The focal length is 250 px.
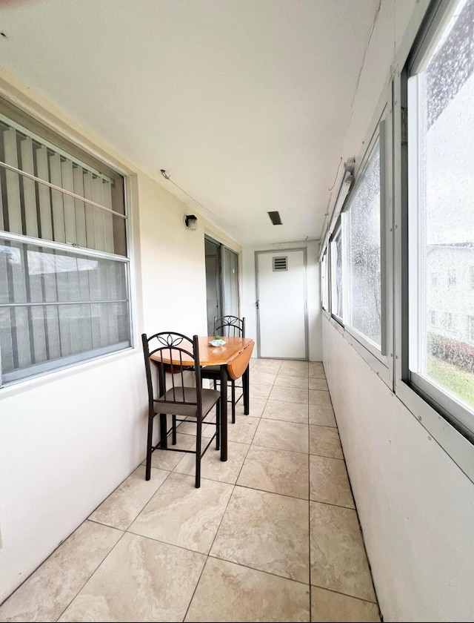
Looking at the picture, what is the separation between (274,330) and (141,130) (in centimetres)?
396

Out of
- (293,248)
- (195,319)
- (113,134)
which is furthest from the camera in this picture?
(293,248)

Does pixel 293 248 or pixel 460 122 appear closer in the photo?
pixel 460 122

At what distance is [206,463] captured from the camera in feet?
6.15

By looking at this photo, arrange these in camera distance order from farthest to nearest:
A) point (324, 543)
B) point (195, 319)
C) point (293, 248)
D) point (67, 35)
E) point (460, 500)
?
point (293, 248) > point (195, 319) > point (324, 543) > point (67, 35) > point (460, 500)

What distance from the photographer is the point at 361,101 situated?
126cm

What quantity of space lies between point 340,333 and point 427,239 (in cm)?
154

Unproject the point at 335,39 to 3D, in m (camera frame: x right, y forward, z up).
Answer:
(0.42, 1.06, 1.15)

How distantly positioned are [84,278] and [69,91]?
978mm

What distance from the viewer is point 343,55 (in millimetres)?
1137

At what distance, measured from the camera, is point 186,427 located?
2.43m

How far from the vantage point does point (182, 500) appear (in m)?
1.52

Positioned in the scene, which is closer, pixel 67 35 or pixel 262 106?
pixel 67 35

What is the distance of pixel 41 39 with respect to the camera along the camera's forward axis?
1030 millimetres

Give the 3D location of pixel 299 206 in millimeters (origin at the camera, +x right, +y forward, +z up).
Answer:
(735, 2945, 1230)

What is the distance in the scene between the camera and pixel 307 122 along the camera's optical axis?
155 cm

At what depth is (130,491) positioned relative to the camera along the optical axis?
1.64 meters

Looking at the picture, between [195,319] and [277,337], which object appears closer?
[195,319]

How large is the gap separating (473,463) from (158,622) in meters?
0.57

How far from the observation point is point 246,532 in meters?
1.28

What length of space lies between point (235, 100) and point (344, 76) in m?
0.55

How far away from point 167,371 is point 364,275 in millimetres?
1684

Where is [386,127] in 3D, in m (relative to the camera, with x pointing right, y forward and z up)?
(0.53, 0.89, 0.65)
